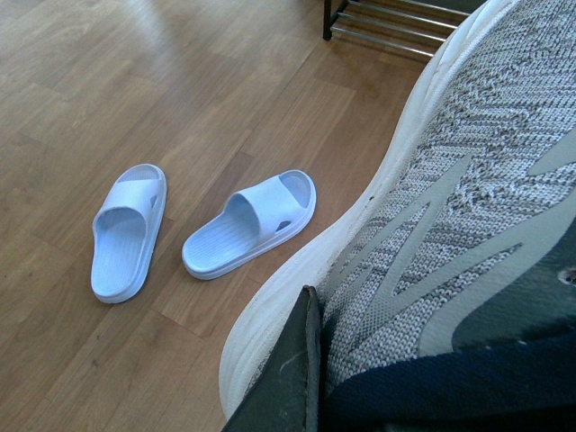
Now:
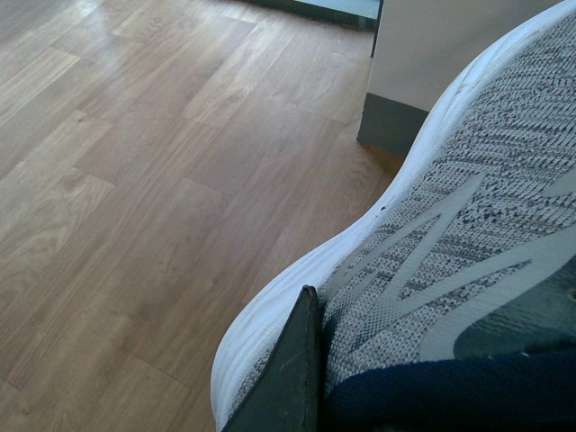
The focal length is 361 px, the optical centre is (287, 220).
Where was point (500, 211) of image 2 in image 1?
moved
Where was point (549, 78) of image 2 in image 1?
moved
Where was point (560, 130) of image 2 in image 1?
moved
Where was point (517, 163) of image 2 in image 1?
moved
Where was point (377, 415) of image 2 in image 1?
on the gripper
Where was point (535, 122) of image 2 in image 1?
moved
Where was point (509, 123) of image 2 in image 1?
moved
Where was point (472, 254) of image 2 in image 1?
on the gripper
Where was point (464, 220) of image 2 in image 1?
moved
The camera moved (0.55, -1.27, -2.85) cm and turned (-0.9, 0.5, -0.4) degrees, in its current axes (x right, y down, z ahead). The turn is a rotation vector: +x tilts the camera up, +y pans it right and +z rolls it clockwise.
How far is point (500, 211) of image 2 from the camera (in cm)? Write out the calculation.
Match in image 1: it moved, so can't triangulate
Estimated depth ~ 7.8 cm
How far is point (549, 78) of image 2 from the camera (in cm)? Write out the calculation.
Match in image 1: it moved, so can't triangulate
Estimated depth ~ 10.8 cm
